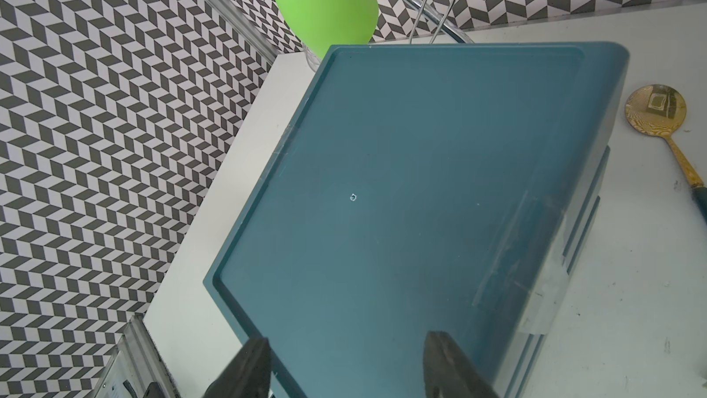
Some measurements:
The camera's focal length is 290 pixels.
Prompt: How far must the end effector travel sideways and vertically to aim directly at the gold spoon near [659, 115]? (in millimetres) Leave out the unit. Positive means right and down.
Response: 318, -8

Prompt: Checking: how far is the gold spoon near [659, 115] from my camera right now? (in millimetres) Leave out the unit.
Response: 277

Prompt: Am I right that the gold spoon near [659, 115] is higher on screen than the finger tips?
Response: yes

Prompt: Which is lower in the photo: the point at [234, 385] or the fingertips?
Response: the point at [234, 385]

